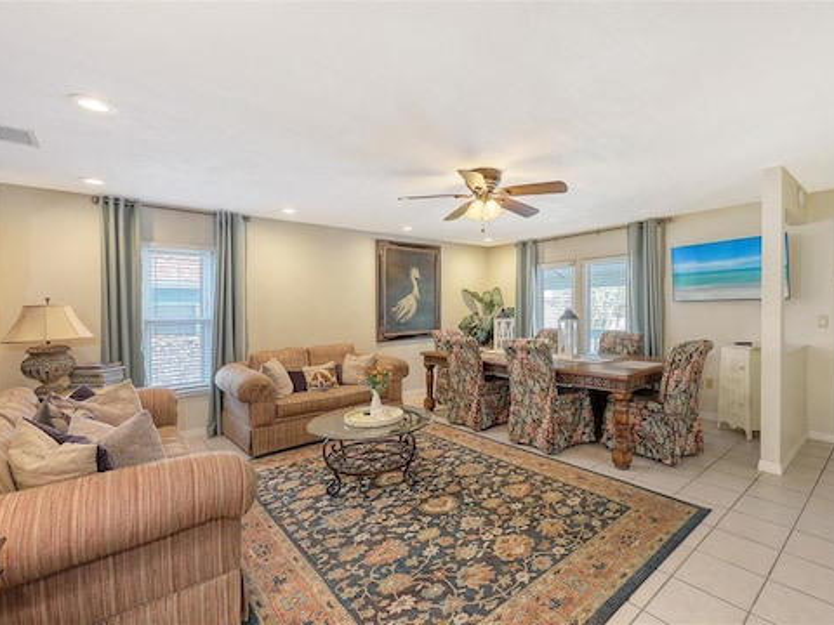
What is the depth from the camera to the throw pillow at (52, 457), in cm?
162.1
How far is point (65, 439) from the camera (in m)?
1.812
